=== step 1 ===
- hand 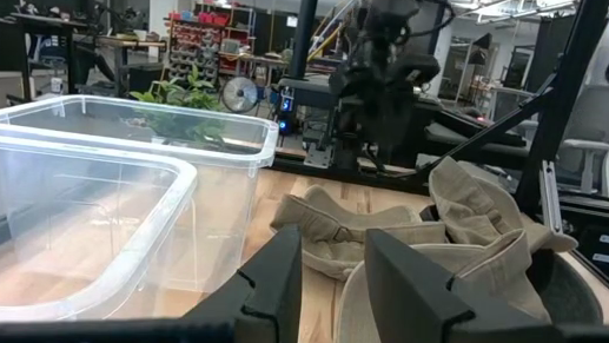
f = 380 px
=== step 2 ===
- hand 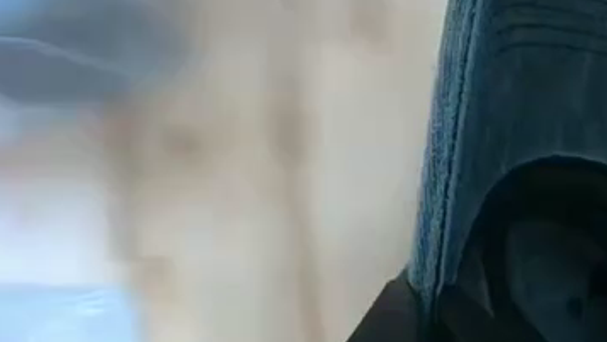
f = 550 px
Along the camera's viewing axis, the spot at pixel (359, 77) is 346 millimeters out.
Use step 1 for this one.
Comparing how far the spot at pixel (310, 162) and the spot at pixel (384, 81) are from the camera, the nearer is the spot at pixel (384, 81).
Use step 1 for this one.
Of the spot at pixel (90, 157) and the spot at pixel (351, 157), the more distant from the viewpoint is the spot at pixel (351, 157).
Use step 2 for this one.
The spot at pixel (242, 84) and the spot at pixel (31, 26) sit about 156 millimeters from each other.
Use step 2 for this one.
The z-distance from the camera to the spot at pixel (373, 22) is 349 millimeters.
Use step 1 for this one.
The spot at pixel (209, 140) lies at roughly 484 millimeters from the camera.
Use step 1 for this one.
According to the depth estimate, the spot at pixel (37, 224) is 341 millimeters from the camera.
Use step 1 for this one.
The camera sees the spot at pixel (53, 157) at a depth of 317 millimeters.
